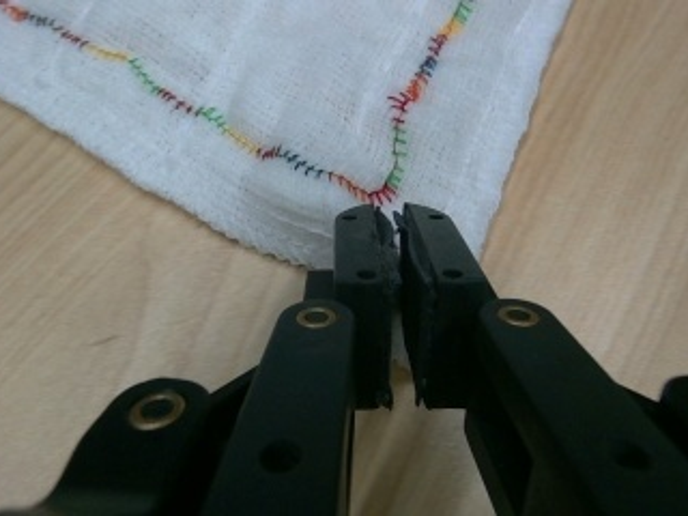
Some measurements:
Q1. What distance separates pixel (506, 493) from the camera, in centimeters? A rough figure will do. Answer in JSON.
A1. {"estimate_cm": 7}

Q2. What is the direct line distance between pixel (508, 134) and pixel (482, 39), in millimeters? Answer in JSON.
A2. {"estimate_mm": 34}

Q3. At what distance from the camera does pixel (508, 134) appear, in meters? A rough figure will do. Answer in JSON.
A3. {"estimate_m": 0.13}

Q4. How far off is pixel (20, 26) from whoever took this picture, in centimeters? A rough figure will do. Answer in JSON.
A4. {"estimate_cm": 15}

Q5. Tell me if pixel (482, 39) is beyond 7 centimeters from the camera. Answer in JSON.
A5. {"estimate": true}

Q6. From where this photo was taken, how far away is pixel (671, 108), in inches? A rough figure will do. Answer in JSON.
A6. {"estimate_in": 5}

